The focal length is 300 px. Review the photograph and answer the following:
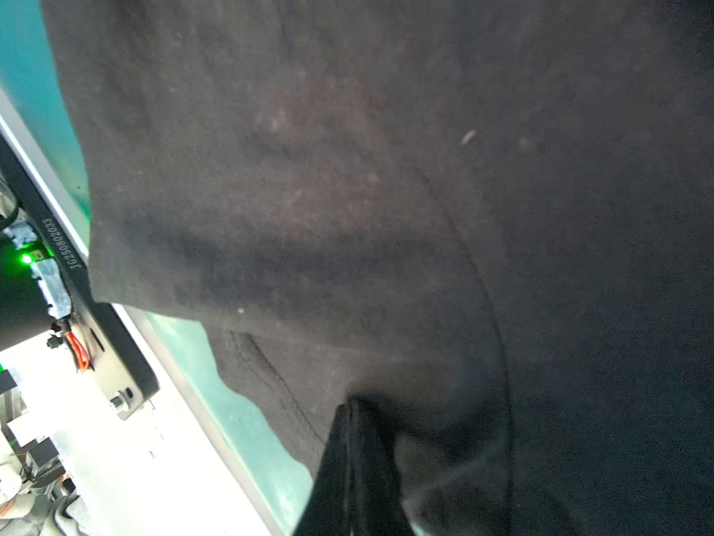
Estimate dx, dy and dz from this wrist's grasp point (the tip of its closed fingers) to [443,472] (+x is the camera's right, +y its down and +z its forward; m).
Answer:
(0.029, 0.008, -0.008)

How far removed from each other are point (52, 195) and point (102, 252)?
0.278 feet

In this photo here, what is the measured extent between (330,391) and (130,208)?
3.61 inches

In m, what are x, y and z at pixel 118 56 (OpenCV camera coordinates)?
(-0.070, -0.057, 0.082)

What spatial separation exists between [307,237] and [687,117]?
0.072m

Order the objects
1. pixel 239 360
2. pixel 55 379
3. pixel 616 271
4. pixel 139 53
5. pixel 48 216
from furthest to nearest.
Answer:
pixel 55 379 → pixel 48 216 → pixel 239 360 → pixel 139 53 → pixel 616 271

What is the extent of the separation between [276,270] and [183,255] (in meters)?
0.035

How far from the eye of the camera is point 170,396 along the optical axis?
6.74 inches

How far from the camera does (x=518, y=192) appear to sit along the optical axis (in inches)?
2.24

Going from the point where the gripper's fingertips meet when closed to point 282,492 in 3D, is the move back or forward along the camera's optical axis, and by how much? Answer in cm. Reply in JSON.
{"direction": "forward", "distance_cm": 4.9}

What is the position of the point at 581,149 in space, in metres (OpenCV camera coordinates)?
(0.038, -0.019, 0.052)

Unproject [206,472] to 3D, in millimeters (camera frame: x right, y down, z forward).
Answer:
(-89, 113, 179)

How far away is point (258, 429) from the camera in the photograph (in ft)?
0.451

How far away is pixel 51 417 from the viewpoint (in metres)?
0.368

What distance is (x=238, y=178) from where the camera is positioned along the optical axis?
7.8 cm

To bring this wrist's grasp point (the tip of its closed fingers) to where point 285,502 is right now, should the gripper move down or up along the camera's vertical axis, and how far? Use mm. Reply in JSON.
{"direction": "down", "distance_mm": 58}

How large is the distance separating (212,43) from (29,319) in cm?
18.7

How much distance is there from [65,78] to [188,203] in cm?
6.3

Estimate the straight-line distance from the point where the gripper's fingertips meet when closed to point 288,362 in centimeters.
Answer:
2.6

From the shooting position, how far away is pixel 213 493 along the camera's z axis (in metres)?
0.184

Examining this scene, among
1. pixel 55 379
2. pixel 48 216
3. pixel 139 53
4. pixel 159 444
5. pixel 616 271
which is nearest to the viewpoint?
pixel 616 271

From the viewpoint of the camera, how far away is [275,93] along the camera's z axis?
0.218 feet

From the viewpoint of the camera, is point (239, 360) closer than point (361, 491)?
No

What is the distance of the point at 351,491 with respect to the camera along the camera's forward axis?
0.065 m

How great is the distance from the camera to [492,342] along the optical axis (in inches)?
2.78

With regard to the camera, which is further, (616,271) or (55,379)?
(55,379)

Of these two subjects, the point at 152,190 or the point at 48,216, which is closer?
the point at 152,190
